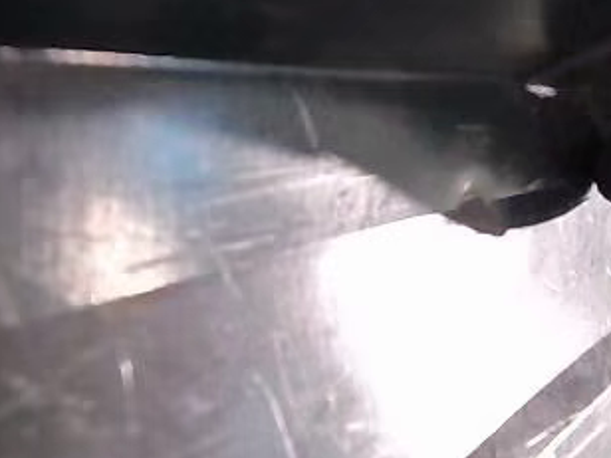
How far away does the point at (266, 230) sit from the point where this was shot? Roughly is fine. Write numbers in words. Eight centimetres.
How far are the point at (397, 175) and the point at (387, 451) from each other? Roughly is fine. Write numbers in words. Four centimetres.
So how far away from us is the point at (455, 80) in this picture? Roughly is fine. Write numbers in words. Nine centimetres.
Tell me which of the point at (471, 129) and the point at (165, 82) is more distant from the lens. The point at (471, 129).
